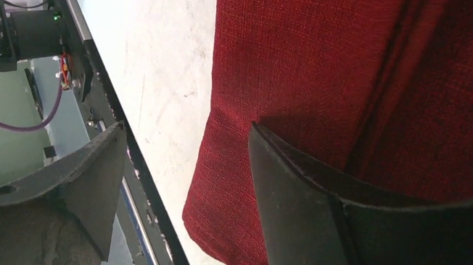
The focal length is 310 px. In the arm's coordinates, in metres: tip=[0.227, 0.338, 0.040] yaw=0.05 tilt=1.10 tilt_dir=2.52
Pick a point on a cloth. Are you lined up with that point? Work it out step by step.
Cloth: pixel (356, 38)
Spot straight below the gripper: (220, 119)
Error right in the image ≈ 0.064 m
Error up in the image ≈ 0.049 m
Image right, in the arm's axes = (cos(yaw), sin(yaw)) = (cos(0.05), sin(0.05)) = (0.999, 0.050)
Image up, in the arm's axes = (-sin(yaw), cos(yaw)) = (-0.050, 0.999)
Move = error right × image right + error up × image up = 0.064 × (0.999, 0.050) + 0.049 × (-0.050, 0.999) = (0.061, 0.052) m
New position = tip + move = (0.227, 0.338) + (0.061, 0.052) = (0.288, 0.390) m
Length of the move = √(0.061² + 0.052²) = 0.080 m
Lined up (within 0.02 m)? 0.080 ≥ 0.02, so no
